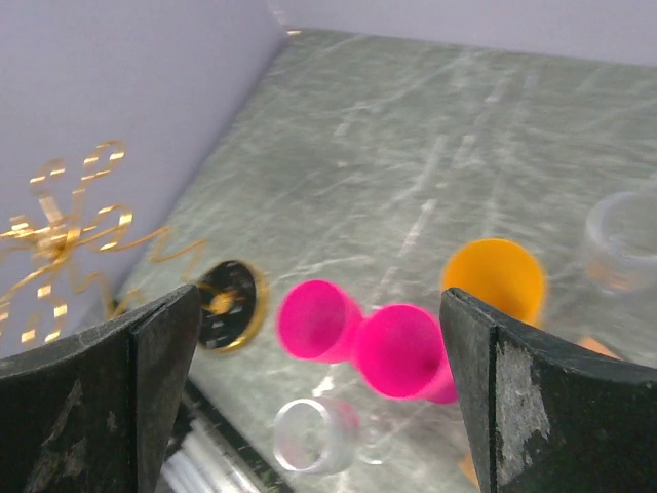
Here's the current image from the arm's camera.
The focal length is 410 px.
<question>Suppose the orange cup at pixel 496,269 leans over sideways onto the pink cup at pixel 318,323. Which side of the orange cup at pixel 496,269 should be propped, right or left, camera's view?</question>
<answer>Left</answer>
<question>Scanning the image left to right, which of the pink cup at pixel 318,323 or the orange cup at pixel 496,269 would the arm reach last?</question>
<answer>The orange cup</answer>
